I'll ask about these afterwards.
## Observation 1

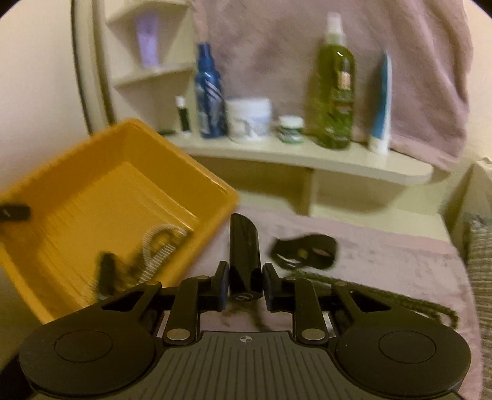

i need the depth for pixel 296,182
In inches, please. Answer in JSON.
{"answer_in": 15.0}
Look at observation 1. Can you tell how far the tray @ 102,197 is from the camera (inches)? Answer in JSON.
{"answer_in": 10.7}
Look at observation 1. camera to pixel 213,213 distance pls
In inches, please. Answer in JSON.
{"answer_in": 12.5}
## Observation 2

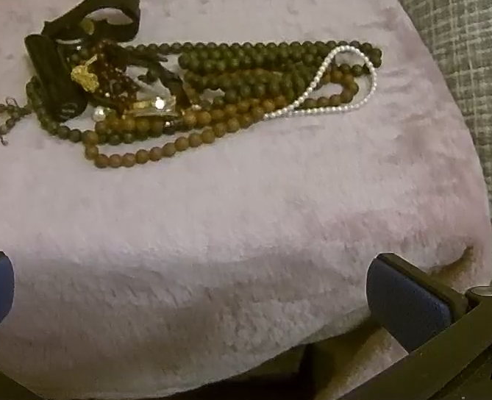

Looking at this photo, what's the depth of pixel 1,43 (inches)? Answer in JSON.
{"answer_in": 15.1}
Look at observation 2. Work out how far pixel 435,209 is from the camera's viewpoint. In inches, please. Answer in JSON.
{"answer_in": 11.0}
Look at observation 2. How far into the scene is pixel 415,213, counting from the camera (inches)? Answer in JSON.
{"answer_in": 11.0}
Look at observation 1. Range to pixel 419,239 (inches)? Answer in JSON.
{"answer_in": 10.0}
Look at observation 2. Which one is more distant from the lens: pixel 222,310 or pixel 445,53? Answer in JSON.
{"answer": "pixel 445,53"}
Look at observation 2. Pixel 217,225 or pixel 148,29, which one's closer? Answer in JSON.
{"answer": "pixel 217,225"}
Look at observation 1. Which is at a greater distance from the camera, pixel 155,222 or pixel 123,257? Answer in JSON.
{"answer": "pixel 155,222"}
